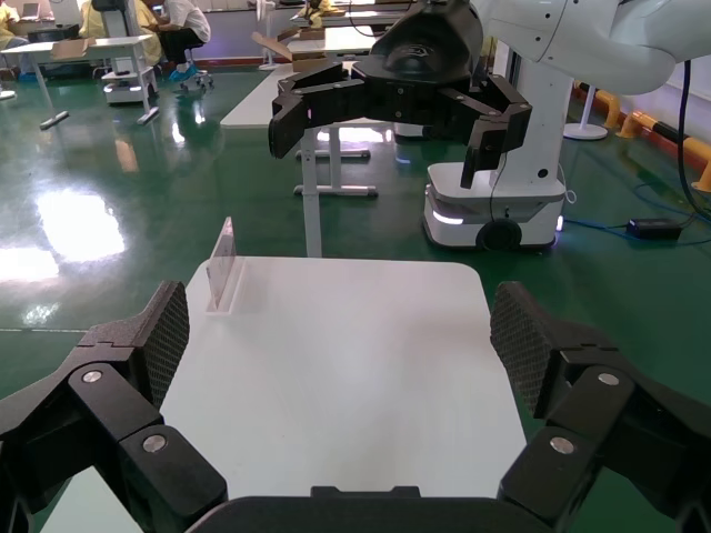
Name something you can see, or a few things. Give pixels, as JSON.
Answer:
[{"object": "clear acrylic stand", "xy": [221, 267]}]

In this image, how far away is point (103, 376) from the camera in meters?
0.101

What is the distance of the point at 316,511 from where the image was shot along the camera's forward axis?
0.228 feet

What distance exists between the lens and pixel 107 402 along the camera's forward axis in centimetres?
9.4

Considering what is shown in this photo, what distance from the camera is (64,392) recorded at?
4.00 inches

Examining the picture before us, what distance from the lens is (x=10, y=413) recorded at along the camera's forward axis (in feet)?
0.298

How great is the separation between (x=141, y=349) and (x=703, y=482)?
0.122m

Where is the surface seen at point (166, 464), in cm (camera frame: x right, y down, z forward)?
(-3.2, 3.4, 7.9)

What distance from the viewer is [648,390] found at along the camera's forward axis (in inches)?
4.33

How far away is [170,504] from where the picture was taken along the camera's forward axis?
0.072 metres

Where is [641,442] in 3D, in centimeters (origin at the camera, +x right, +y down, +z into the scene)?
(6.0, 3.7, 10.7)

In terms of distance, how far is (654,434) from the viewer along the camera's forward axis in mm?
105
